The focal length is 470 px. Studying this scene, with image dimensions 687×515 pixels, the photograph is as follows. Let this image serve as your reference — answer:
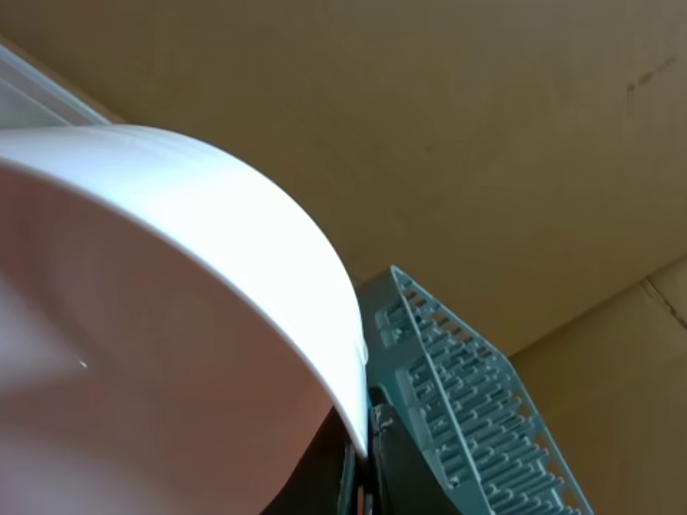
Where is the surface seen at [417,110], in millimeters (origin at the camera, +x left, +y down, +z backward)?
(-98, -194, -611)

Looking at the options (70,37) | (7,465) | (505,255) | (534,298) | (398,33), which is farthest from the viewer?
(534,298)

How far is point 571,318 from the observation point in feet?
3.74

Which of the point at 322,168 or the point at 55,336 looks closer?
the point at 55,336

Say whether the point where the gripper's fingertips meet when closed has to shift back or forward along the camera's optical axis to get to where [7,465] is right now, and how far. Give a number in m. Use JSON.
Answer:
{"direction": "forward", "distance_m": 0.034}

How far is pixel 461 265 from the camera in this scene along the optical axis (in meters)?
0.87

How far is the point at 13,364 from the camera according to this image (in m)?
0.13

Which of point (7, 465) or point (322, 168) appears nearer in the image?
point (7, 465)

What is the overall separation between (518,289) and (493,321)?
0.11m

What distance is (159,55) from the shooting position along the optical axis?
1.614 feet

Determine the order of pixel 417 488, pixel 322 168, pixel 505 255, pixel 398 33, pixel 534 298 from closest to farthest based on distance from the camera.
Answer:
pixel 417 488 → pixel 398 33 → pixel 322 168 → pixel 505 255 → pixel 534 298

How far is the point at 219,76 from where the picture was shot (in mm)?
521

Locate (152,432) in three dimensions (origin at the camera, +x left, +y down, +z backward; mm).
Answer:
(59, 54, -146)

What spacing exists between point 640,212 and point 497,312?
0.35 metres

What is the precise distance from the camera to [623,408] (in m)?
1.06

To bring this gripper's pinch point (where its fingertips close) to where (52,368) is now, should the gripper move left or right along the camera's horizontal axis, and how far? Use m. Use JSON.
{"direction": "left", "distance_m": 0.089}

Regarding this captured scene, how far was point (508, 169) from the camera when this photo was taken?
72.7 cm

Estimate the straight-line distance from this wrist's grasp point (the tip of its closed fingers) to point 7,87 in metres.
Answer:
0.31

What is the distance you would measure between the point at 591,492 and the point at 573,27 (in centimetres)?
98.3

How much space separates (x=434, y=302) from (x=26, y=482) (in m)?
0.69

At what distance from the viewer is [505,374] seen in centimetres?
95.6

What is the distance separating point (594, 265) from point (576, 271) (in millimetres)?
44

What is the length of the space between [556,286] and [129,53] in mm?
912

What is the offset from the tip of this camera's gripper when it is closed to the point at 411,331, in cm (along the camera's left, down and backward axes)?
(-8.6, 6.3, -51.2)

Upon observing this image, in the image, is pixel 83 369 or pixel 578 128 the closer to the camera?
pixel 83 369

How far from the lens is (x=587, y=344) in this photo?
1176 millimetres

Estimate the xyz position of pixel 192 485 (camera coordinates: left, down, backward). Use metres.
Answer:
(0.045, 0.068, -0.140)
